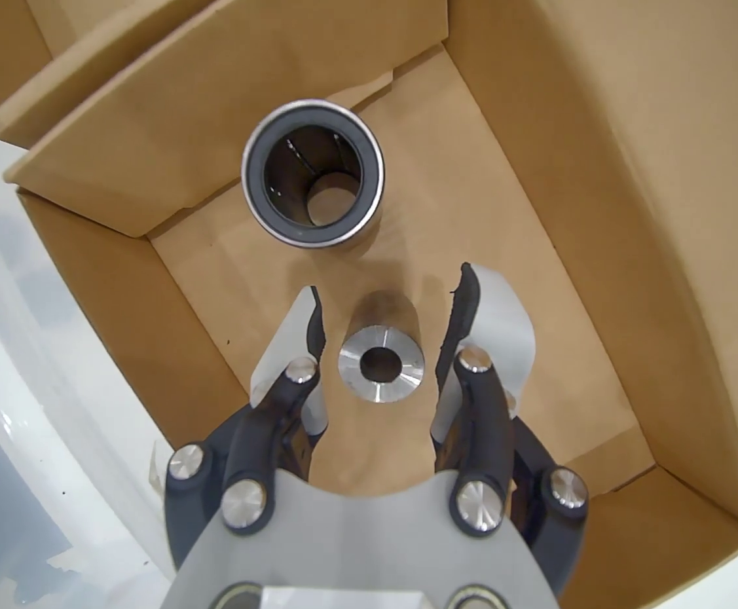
* **depth reading for the large dark metal sleeve seen at (295, 172):** 138 millimetres
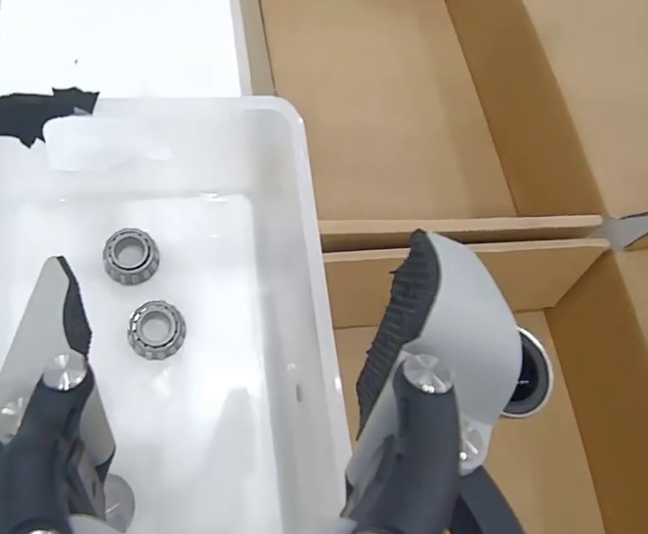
* **depth reading for the point at (235, 394):** 291 millimetres
